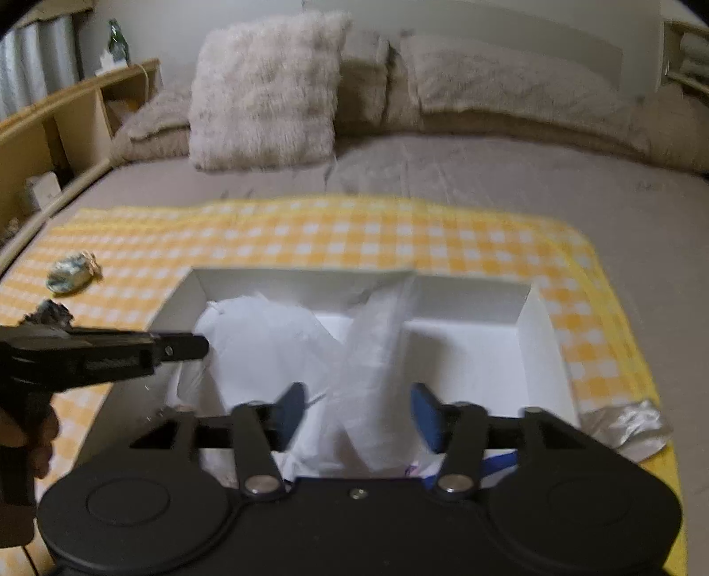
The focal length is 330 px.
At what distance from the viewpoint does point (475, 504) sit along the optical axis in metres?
0.050

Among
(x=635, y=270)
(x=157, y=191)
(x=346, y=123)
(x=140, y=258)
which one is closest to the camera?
(x=635, y=270)

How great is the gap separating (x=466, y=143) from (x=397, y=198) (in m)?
0.341

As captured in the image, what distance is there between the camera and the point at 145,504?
4.2 cm

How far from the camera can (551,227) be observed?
392mm

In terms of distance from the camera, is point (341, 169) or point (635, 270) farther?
point (341, 169)

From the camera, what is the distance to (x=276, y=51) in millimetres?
484

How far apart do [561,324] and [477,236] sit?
0.154 m

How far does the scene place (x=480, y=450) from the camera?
6.8cm

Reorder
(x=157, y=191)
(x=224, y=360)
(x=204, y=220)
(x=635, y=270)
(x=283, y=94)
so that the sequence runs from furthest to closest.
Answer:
(x=157, y=191) → (x=283, y=94) → (x=204, y=220) → (x=635, y=270) → (x=224, y=360)

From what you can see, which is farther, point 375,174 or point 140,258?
point 375,174

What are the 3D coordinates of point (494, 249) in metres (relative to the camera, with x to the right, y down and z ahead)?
(0.157, -0.069, 0.364)

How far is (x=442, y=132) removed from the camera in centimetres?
68.3

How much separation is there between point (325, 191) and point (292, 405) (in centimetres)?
43.1

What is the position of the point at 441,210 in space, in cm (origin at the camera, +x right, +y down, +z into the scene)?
(10.7, -13.1, 42.4)

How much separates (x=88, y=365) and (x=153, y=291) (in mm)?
280

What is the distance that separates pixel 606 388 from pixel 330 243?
0.331m

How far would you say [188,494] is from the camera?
48mm

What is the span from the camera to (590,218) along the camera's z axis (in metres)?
0.416

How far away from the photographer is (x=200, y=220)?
452 millimetres

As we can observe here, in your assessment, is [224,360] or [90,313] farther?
[90,313]

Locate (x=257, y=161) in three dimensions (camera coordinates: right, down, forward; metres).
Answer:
(-0.202, -0.283, 0.573)

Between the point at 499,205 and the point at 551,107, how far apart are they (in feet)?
1.477
